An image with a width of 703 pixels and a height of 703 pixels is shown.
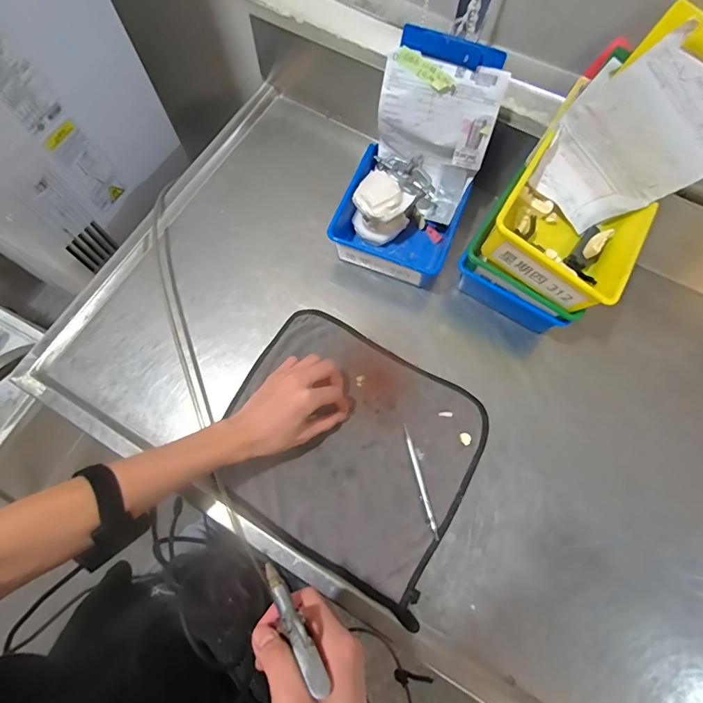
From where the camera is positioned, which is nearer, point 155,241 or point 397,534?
point 397,534

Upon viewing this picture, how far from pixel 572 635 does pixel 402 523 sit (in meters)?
0.222

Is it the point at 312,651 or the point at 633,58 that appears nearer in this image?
the point at 312,651

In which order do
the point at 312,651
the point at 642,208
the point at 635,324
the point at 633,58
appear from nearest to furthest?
the point at 312,651, the point at 633,58, the point at 642,208, the point at 635,324

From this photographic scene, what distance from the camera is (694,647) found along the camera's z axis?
0.473 metres

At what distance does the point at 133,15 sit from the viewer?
2.517ft

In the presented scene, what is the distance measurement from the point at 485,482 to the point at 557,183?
1.242ft

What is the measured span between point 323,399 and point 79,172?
0.504 metres

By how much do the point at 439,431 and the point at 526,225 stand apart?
10.86 inches

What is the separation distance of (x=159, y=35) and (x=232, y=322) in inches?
24.77

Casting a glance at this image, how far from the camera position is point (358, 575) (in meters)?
0.493

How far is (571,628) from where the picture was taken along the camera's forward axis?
48.7cm

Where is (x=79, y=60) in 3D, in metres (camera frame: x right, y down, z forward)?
(-0.343, -0.366, 0.544)

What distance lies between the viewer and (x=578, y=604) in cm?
49.4

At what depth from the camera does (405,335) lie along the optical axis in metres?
0.591

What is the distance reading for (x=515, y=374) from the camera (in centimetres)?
57.3

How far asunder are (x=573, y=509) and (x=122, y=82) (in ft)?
2.673

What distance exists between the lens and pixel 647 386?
57.0cm

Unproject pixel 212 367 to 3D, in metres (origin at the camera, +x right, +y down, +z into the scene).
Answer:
(-0.183, 0.021, 0.571)

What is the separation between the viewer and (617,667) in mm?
472

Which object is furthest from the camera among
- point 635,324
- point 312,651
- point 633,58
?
point 635,324

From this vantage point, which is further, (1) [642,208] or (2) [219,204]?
(2) [219,204]

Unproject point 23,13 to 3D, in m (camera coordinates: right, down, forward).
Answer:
(-0.361, -0.372, 0.476)
